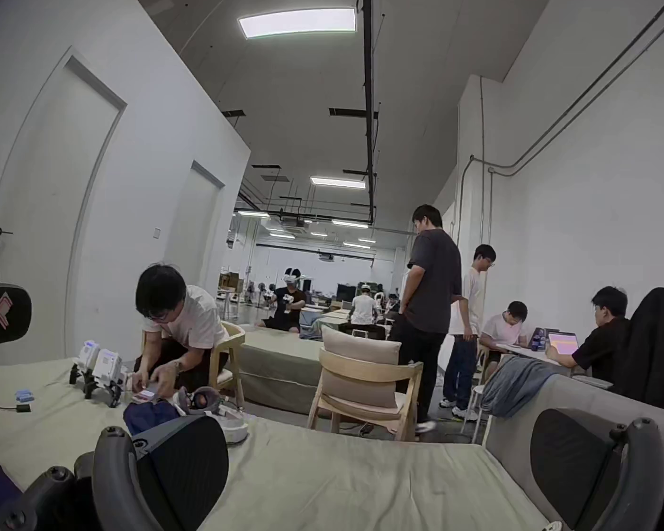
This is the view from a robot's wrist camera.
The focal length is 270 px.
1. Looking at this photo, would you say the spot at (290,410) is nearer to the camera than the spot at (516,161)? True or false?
True
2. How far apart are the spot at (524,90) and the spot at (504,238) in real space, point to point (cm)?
242
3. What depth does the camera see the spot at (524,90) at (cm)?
280
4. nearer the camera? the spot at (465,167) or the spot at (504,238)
spot at (504,238)
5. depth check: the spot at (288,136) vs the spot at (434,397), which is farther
spot at (288,136)
